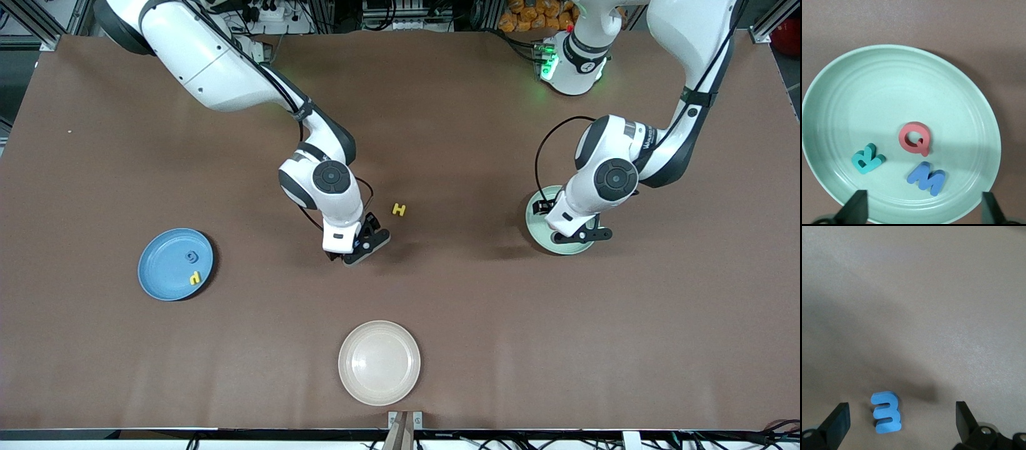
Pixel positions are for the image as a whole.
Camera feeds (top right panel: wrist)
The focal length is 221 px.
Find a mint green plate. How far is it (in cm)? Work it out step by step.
Pixel: (841, 92)
Endpoints: (810, 84), (990, 188)
Size in pixels = sqrt((990 - 810)^2 + (188 - 84)^2) = 208 px
True size ≈ 19.5 cm
Distance = focal length * true size / size in pixels = 221 * 19.5 / 208 = 20.7 cm
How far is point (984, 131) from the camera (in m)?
0.209
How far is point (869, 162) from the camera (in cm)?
24.1
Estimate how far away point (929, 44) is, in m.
0.201
